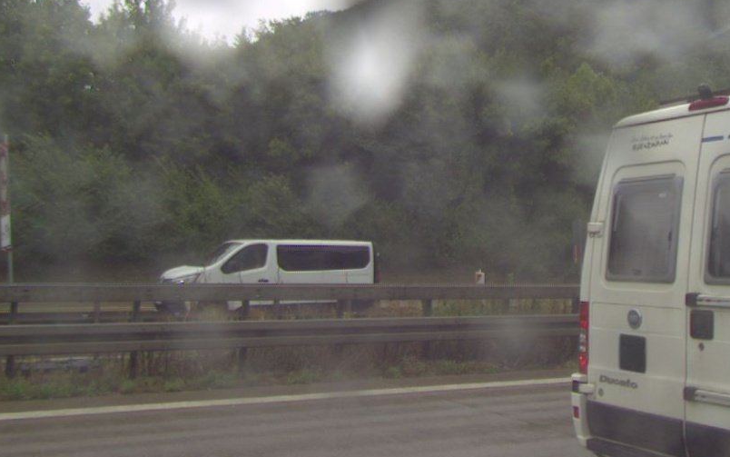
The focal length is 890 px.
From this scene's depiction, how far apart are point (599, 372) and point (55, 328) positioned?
24.2 ft

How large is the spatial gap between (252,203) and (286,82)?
7.44m

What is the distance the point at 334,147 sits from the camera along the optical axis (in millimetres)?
40668

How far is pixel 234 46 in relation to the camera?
41.6m

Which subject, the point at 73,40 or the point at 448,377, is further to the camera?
the point at 73,40

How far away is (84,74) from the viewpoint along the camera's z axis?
120 ft

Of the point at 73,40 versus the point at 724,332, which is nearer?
the point at 724,332

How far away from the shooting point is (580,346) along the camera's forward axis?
3.82 m

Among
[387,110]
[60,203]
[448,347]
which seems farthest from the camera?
[387,110]

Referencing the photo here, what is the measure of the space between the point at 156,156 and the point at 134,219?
610 centimetres

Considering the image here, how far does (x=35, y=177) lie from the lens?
32578 millimetres

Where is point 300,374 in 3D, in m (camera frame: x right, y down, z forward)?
(-0.76, 1.69, 10.69)

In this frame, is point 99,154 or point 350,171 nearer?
point 99,154

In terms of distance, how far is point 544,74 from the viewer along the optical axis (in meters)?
46.9

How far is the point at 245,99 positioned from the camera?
132 ft

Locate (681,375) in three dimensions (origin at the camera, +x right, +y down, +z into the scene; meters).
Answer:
(1.32, 0.59, 3.68)

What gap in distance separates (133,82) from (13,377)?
1175 inches

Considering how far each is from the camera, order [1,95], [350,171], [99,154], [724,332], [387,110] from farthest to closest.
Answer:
1. [387,110]
2. [350,171]
3. [1,95]
4. [99,154]
5. [724,332]

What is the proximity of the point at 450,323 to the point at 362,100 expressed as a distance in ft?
121

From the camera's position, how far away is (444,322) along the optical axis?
471 centimetres

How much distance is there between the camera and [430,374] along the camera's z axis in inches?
185

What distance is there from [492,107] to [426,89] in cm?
345

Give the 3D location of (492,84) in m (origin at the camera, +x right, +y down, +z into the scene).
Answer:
(6.39, -6.86, 44.58)
